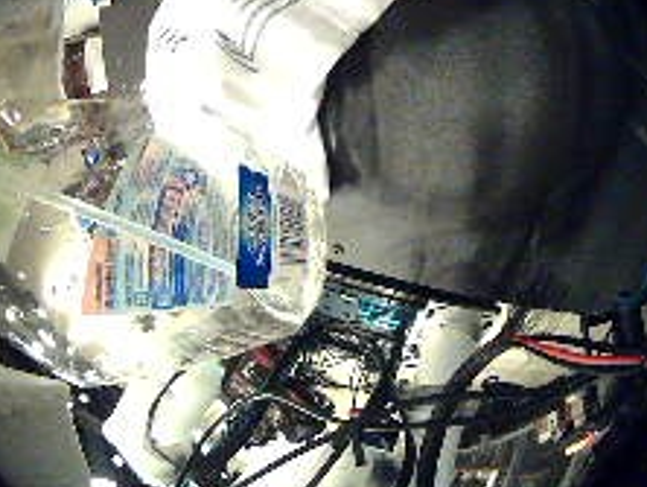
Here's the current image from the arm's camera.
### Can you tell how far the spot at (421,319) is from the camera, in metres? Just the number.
0.378

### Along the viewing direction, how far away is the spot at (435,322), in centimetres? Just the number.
36.5

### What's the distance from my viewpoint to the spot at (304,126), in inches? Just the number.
6.7

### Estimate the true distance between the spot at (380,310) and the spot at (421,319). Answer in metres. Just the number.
0.083

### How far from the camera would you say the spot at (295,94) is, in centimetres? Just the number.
14.1

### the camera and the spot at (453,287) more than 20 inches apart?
nope

